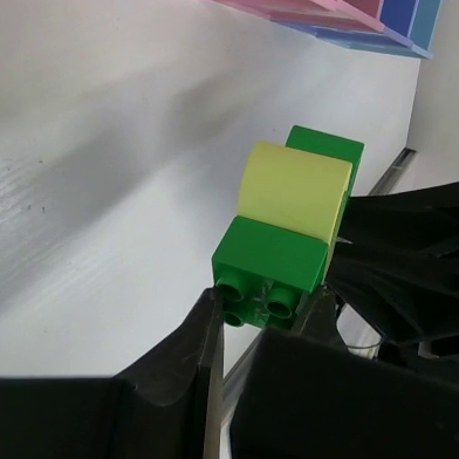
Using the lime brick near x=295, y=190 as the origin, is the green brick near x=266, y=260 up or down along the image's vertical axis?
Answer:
Down.
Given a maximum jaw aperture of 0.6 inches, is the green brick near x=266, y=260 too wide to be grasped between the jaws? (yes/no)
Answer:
Yes.
